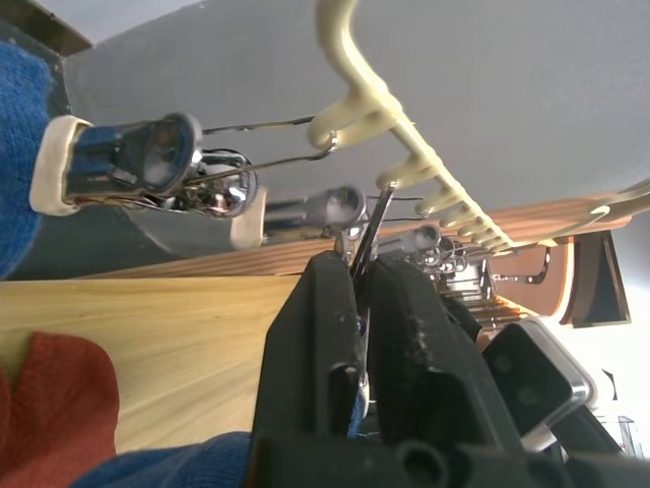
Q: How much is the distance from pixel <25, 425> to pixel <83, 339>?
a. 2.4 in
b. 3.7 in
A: a. 2.4 in
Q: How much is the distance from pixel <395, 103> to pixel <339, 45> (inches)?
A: 0.8 in.
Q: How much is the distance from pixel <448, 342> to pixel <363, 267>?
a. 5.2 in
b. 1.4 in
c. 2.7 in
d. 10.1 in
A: b. 1.4 in
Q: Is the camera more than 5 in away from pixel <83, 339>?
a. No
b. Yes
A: b. Yes
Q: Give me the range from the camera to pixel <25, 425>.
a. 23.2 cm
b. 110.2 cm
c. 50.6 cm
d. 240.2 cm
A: a. 23.2 cm
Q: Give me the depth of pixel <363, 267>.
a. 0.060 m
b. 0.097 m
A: b. 0.097 m
